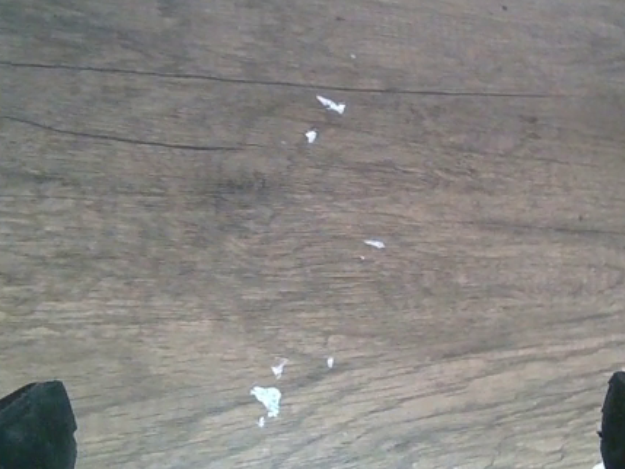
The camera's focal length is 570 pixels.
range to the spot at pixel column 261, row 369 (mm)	256
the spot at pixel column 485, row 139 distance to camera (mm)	306
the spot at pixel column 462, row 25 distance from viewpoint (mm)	307
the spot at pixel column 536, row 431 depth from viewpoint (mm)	301
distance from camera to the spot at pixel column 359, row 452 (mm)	268
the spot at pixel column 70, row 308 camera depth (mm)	232
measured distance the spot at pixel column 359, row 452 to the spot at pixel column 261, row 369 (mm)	62
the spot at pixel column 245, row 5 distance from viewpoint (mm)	266
